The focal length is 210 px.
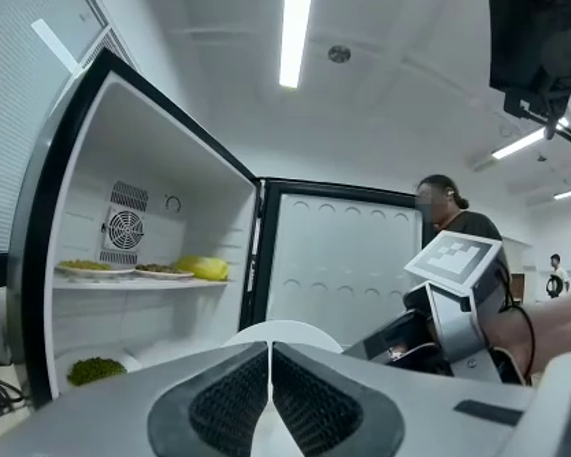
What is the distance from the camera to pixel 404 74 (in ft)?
7.37

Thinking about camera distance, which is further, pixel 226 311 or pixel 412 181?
pixel 412 181

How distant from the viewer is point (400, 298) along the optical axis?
0.43 metres

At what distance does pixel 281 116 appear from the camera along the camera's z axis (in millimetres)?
3027

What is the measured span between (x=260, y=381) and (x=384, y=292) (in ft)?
1.38

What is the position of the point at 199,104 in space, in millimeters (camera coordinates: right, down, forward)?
(-1224, -1834, 2622)

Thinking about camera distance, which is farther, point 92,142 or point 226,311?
point 226,311

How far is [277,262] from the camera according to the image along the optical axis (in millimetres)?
447

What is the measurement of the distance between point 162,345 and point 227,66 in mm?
3317

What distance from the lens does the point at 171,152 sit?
321 millimetres

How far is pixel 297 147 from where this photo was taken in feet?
9.89

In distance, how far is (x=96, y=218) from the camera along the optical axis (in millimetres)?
305

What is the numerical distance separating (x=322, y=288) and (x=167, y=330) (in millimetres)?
414

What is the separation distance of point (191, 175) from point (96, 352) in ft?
1.31

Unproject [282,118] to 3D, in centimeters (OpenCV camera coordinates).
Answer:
(-2.2, -172.2, 302.6)

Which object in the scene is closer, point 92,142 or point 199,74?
point 92,142

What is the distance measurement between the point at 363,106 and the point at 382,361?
3.70 meters

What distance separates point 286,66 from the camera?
1.75 meters

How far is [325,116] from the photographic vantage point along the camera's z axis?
3037 mm

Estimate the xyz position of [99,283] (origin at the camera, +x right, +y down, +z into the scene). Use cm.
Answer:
(-22.8, 6.7, 19.2)

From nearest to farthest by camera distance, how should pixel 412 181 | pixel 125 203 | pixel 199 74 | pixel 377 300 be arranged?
1. pixel 125 203
2. pixel 377 300
3. pixel 199 74
4. pixel 412 181

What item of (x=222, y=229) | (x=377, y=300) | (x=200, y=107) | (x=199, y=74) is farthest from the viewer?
(x=200, y=107)

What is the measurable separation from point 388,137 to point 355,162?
29.42 inches
